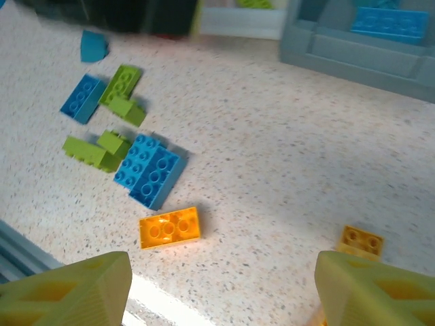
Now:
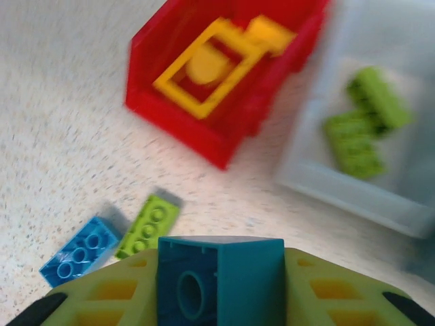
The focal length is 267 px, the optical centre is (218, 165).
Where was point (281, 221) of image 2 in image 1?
[208, 65]
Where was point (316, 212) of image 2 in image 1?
[233, 53]
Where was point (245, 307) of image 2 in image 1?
moved
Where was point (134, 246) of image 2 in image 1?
[113, 98]
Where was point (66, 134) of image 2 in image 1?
[71, 52]
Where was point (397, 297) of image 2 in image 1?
on the gripper
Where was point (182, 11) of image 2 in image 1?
out of view
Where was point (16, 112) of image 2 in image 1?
[41, 48]
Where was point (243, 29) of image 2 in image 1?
out of view
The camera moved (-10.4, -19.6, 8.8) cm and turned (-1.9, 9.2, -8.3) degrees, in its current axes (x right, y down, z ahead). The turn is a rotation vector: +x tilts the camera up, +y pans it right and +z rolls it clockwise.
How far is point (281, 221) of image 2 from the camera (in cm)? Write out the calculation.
Same point in image 1: (208, 65)
Lens distortion: small
Corrected for the turn = (208, 65) rotated by (1.9, -9.2, 8.3) degrees = (180, 50)
Shift in y = 50 - 221 = -171 px
Pixels from centre = 50 - 165 = -115 px
Depth = (focal length * move down - pixels from centre * move ahead) / shift = (267 * (-19.6) - (-115) * 8.8) / (-171) = (-5233.2 - (-1012)) / (-171) = -4221.2 / (-171) = 24.7 cm
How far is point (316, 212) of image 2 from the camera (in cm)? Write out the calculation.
Same point in image 1: (233, 53)
Lens distortion: small
Corrected for the turn = (233, 53) rotated by (1.9, -9.2, 8.3) degrees = (207, 43)
Shift in y = 43 - 212 = -169 px
Pixels from centre = 43 - 165 = -122 px
Depth = (focal length * move down - pixels from centre * move ahead) / shift = (267 * (-19.6) - (-122) * 8.8) / (-169) = (-5233.2 - (-1073.6)) / (-169) = -4159.6 / (-169) = 24.6 cm
